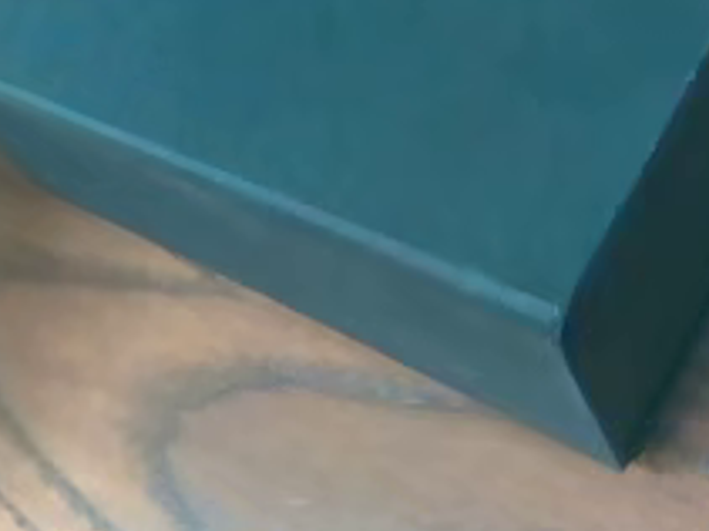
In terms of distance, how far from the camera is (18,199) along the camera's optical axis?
36.3 cm

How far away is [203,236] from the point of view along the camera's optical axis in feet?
0.923

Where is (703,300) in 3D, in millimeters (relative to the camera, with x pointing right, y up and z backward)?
(77, -8, -267)

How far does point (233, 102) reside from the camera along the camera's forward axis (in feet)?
0.771

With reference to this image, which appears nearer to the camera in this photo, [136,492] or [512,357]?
[512,357]

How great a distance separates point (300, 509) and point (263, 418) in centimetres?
2.7

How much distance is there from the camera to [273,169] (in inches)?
8.79

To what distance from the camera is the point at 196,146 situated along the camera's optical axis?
0.233m

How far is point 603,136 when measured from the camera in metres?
0.202

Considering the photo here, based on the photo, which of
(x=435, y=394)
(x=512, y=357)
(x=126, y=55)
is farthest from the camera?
(x=435, y=394)

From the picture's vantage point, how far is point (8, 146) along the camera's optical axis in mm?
314

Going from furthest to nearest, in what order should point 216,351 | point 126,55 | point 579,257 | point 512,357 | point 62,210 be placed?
point 62,210
point 216,351
point 126,55
point 512,357
point 579,257

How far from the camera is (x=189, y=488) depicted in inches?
11.68

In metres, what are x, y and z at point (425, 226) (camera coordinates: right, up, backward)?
(0.012, 0.007, -0.206)

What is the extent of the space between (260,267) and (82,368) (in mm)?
80

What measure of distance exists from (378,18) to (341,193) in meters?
0.042

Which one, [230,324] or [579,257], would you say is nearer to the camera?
[579,257]

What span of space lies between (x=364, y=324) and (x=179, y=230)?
5.8 centimetres

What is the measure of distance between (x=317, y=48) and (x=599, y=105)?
0.202ft

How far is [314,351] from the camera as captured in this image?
302 mm

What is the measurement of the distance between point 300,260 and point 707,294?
94 millimetres

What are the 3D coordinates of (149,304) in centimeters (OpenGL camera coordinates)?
(-6.3, -1.2, -32.6)
